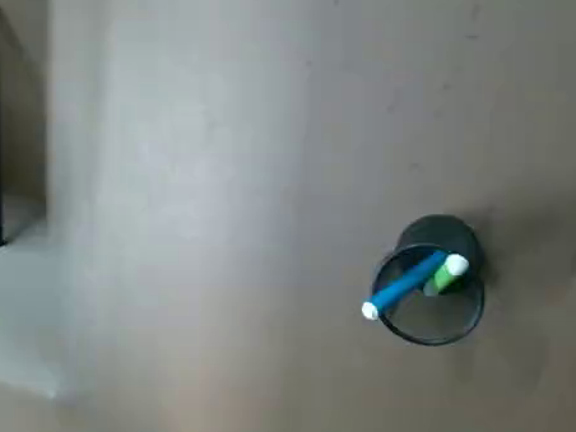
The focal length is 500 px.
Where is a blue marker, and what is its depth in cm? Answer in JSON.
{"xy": [424, 270], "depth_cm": 37.9}
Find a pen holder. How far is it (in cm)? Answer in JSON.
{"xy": [441, 323], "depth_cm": 44.8}
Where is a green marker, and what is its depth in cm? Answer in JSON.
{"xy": [456, 264], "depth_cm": 35.6}
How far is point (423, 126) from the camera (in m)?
0.439
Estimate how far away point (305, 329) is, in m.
0.552
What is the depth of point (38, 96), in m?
0.543
